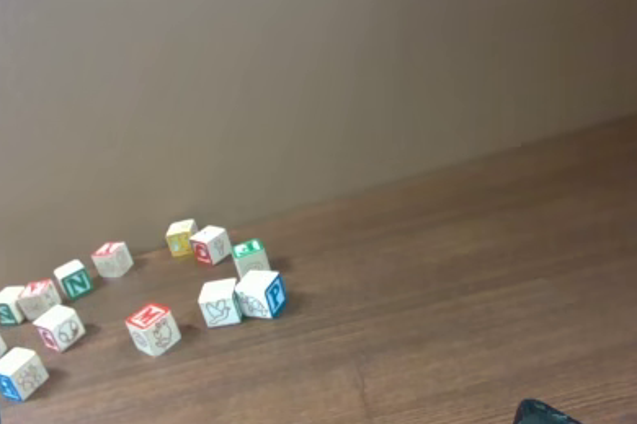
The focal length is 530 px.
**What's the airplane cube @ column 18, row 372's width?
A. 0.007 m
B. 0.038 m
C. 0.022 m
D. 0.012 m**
B.

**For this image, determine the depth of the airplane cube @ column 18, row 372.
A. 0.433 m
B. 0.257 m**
A.

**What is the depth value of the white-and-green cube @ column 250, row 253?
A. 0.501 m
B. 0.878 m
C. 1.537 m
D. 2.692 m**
A.

